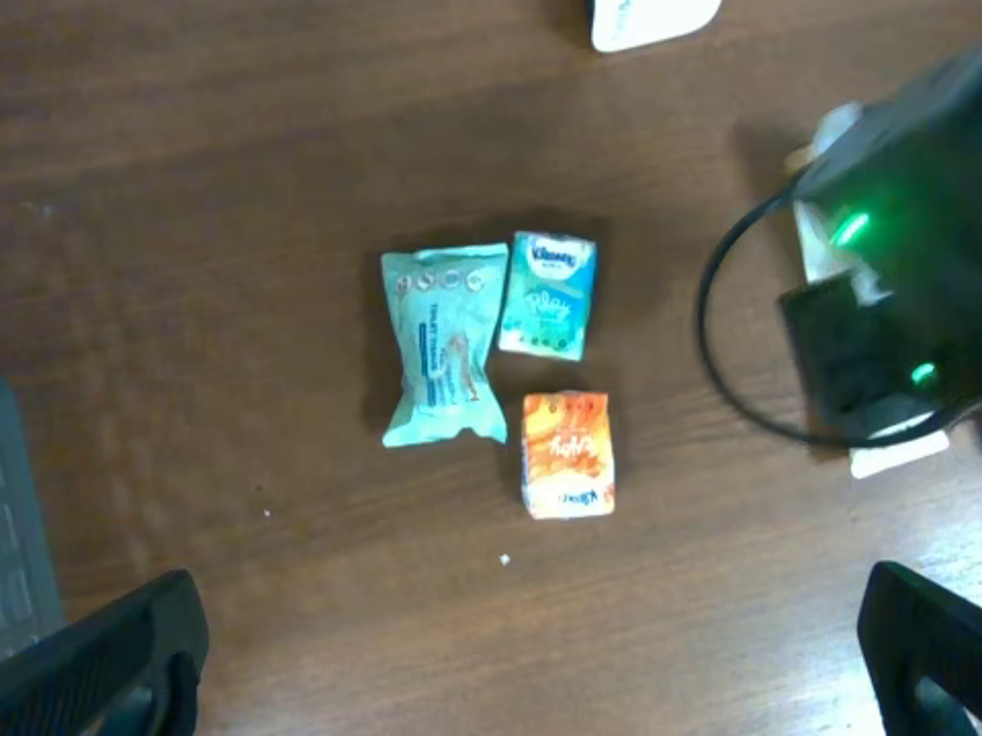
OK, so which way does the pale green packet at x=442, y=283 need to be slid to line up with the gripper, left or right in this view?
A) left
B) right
B) right
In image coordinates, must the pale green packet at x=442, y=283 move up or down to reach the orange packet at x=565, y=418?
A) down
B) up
A) down
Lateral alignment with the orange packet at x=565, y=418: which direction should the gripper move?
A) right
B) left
A) right
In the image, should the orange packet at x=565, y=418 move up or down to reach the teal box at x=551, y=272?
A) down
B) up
B) up
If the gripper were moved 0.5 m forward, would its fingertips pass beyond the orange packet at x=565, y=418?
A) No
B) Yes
B) Yes
